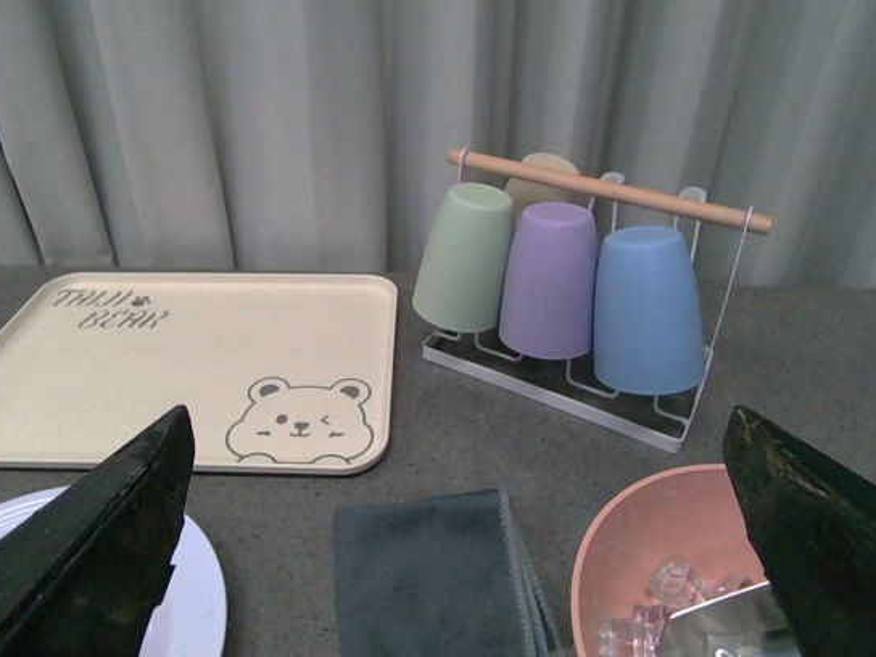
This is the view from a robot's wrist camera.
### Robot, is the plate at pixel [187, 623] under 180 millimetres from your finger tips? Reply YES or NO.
NO

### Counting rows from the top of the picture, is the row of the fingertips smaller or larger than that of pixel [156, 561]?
smaller

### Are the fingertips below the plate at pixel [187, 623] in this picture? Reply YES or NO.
NO

